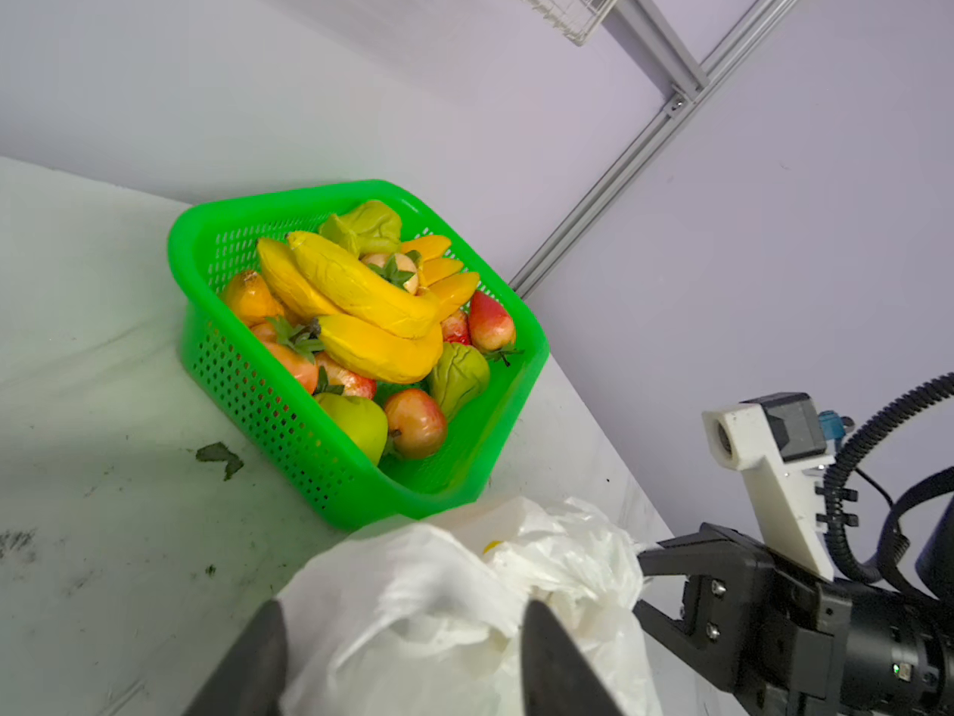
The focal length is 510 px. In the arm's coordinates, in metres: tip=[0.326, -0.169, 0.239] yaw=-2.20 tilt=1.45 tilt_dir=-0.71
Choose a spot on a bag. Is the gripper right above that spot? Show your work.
Bag: at (404, 607)
Going straight down, the gripper lands at: (398, 642)
Gap right in the picture ≈ 0.002 m
Gap up in the picture ≈ 0.006 m
Picture right, in the arm's axes = (cos(yaw), sin(yaw)) = (cos(-2.20), sin(-2.20)) = (-0.589, -0.808)
Picture up, in the arm's axes = (-sin(yaw), cos(yaw)) = (0.808, -0.589)
Move = gap right × picture right + gap up × picture up = 0.002 × (-0.589, -0.808) + 0.006 × (0.808, -0.589) = (0.004, -0.005) m
New position = tip + move = (0.326, -0.169) + (0.004, -0.005) = (0.330, -0.174) m
Distance to move = √(0.004² + (-0.005)²) = 0.006 m
Lined up (within 0.02 m)? 0.006 < 0.02, so yes
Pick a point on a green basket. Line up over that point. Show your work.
Green basket: at (354, 490)
Going straight down, the gripper lands at: (398, 642)
Gap right in the picture ≈ 0.065 m (measured parallel to the ground, though from here the point appears left of the landing spot)
Gap up in the picture ≈ 0.167 m
Picture right, in the arm's axes = (cos(yaw), sin(yaw)) = (cos(-2.20), sin(-2.20)) = (-0.589, -0.808)
Picture up, in the arm's axes = (-sin(yaw), cos(yaw)) = (0.808, -0.589)
Move = gap right × picture right + gap up × picture up = 0.065 × (-0.589, -0.808) + 0.167 × (0.808, -0.589) = (0.097, -0.151) m
New position = tip + move = (0.326, -0.169) + (0.097, -0.151) = (0.423, -0.320) m
Distance to move = √(0.097² + (-0.151)²) = 0.179 m
Lined up already (within 0.02 m)? 0.179 ≥ 0.02, so no
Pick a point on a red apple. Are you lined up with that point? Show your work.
Red apple: at (414, 415)
Going straight down, the gripper lands at: (398, 642)
Gap right in the picture ≈ 0.117 m
Gap up in the picture ≈ 0.269 m
Picture right, in the arm's axes = (cos(yaw), sin(yaw)) = (cos(-2.20), sin(-2.20)) = (-0.589, -0.808)
Picture up, in the arm's axes = (-sin(yaw), cos(yaw)) = (0.808, -0.589)
Move = gap right × picture right + gap up × picture up = 0.117 × (-0.589, -0.808) + 0.269 × (0.808, -0.589) = (0.148, -0.253) m
New position = tip + move = (0.326, -0.169) + (0.148, -0.253) = (0.474, -0.422) m
Distance to move = √(0.148² + (-0.253)²) = 0.293 m
Lined up (within 0.02 m)? 0.293 ≥ 0.02, so no
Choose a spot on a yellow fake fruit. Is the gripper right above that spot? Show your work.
Yellow fake fruit: at (404, 314)
Going straight down, the gripper lands at: (398, 642)
Gap right in the picture ≈ 0.073 m
Gap up in the picture ≈ 0.306 m
Picture right, in the arm's axes = (cos(yaw), sin(yaw)) = (cos(-2.20), sin(-2.20)) = (-0.589, -0.808)
Picture up, in the arm's axes = (-sin(yaw), cos(yaw)) = (0.808, -0.589)
Move = gap right × picture right + gap up × picture up = 0.073 × (-0.589, -0.808) + 0.306 × (0.808, -0.589) = (0.204, -0.239) m
New position = tip + move = (0.326, -0.169) + (0.204, -0.239) = (0.530, -0.408) m
Distance to move = √(0.204² + (-0.239)²) = 0.314 m
Lined up (within 0.02 m)? 0.314 ≥ 0.02, so no
